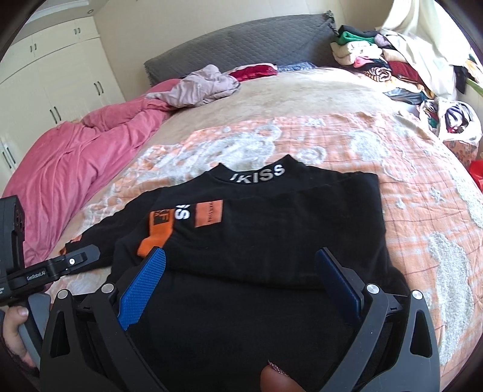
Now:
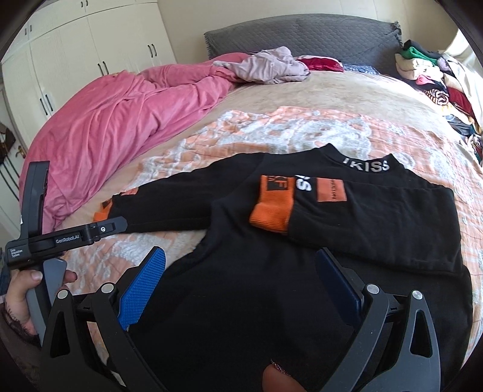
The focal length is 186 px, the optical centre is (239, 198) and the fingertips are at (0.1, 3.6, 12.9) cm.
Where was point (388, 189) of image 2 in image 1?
[275, 197]
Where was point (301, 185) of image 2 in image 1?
[178, 215]
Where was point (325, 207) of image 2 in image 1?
[199, 232]
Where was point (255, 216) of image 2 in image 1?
[140, 250]
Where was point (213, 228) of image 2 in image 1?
[115, 265]
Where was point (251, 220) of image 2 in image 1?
[138, 254]
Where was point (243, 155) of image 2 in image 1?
[146, 193]
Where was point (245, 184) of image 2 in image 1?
[143, 221]
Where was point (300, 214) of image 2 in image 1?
[172, 243]
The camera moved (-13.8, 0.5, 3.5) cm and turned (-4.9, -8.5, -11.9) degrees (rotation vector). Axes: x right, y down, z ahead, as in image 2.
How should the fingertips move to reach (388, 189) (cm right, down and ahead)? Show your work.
Same point in image 1: (275, 197)
Lens distortion: too large to triangulate
Depth by eye ≈ 22.0 cm
Right of the camera ≈ 22.9 cm
Down from the camera ≈ -1.3 cm
Offset = (right, down, depth) - fingertips = (22.9, -1.3, 22.0) - (0.1, 3.6, 12.9) = (22.8, -4.9, 9.1) cm
If I closed now, would that point be between the fingertips? no
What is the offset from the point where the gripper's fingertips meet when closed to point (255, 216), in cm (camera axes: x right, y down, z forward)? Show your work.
Same point in image 1: (140, 250)
Lens distortion: too large to triangulate
Depth by eye ≈ 22.6 cm
Right of the camera = (x - centre x) · depth / focal length = (255 - 239) · 22.6 / 186 = 1.9 cm
Down from the camera = (y - centre y) · depth / focal length = (216 - 198) · 22.6 / 186 = 2.2 cm
Offset = (right, down, depth) - fingertips = (1.9, 2.2, 22.6) - (0.1, 3.6, 12.9) = (1.8, -1.4, 9.7) cm
If I closed now, would that point be between the fingertips? no
